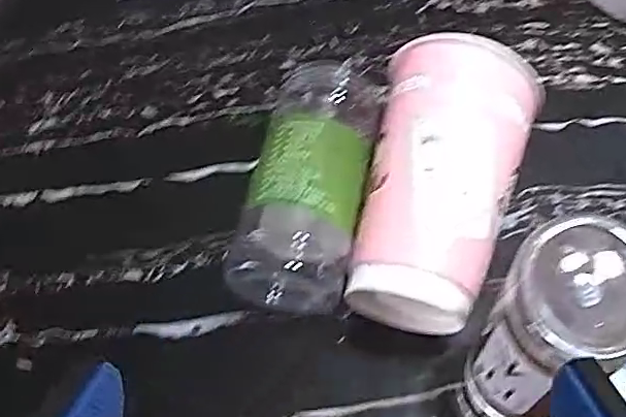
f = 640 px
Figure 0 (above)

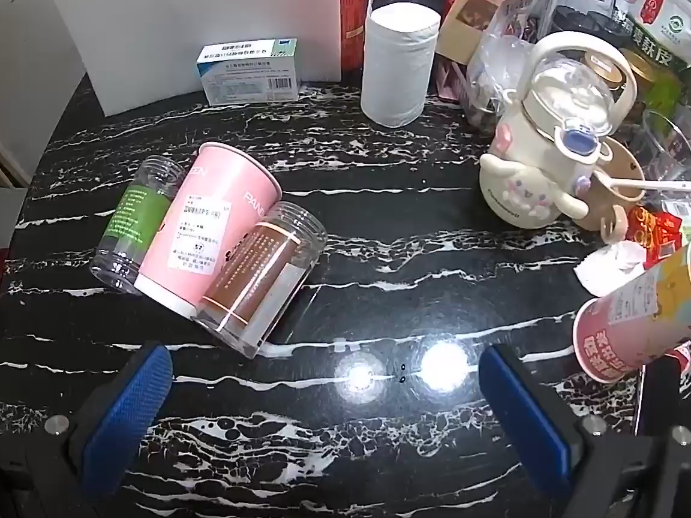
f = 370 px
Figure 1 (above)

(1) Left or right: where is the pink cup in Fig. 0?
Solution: right
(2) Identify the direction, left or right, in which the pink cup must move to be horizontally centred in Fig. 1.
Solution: right
